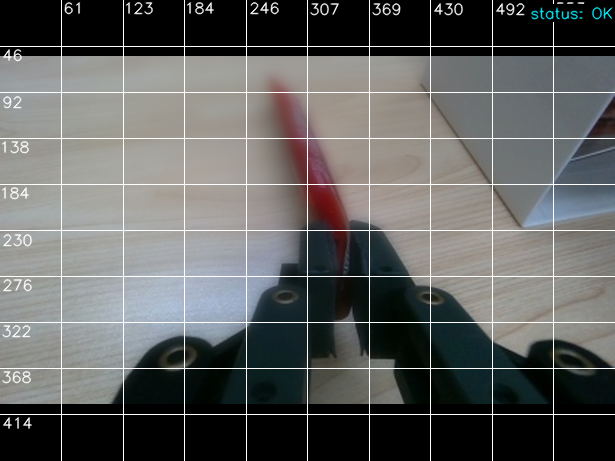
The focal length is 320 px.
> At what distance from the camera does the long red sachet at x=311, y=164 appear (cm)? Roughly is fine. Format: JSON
{"estimate_cm": 12}
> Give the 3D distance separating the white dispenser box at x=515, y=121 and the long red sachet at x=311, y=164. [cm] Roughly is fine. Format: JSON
{"estimate_cm": 11}
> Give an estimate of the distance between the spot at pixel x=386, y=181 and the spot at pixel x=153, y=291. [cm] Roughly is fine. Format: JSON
{"estimate_cm": 12}
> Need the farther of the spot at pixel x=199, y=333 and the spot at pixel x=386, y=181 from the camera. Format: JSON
{"estimate": "spot at pixel x=386, y=181"}
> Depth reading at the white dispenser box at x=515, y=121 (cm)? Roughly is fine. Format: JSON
{"estimate_cm": 15}
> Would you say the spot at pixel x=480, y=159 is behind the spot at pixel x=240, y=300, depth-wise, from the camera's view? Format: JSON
{"estimate": true}
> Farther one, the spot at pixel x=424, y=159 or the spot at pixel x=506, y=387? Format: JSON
{"estimate": "spot at pixel x=424, y=159"}
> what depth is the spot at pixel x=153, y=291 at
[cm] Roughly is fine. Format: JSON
{"estimate_cm": 13}
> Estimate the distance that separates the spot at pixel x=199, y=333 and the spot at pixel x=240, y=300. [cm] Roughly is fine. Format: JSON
{"estimate_cm": 2}
